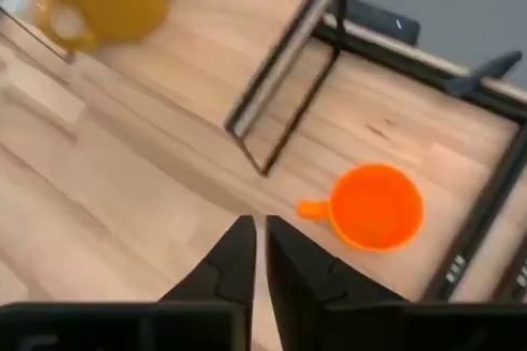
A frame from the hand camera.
Which side of the orange mug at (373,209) do I put my fingers on to slide it farther from the gripper, right or left, in the camera view? Format: JSON
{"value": "left"}

After a pan to centre the orange mug that goes twice as far as needed, on which side of centre does the orange mug end up, left or right? Format: JSON
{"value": "left"}

